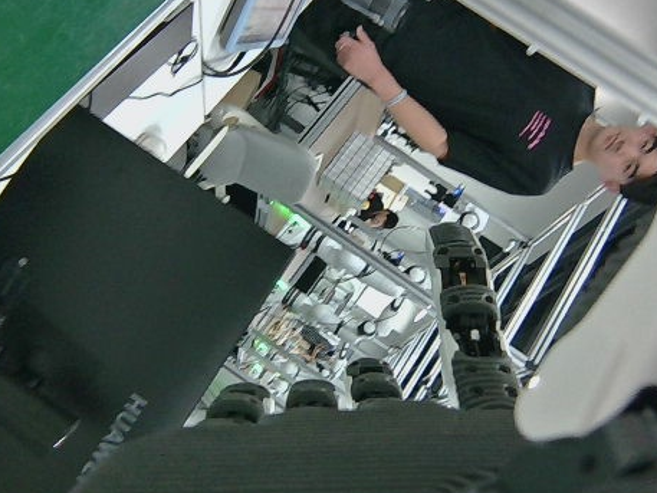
closer to camera (the point at (109, 155) vs the point at (304, 167)): the point at (109, 155)
the black monitor seen at (56, 367)-the point at (472, 487) closer to camera: the point at (472, 487)
more distant: the point at (429, 141) or the point at (495, 371): the point at (429, 141)
the point at (460, 157) depth: 182 centimetres
sensor-to-point at (542, 5) distance: 73 centimetres
measured distance the point at (542, 5) to the black monitor seen at (56, 367): 65 centimetres
line length the point at (304, 167) to the point at (109, 155): 151 centimetres
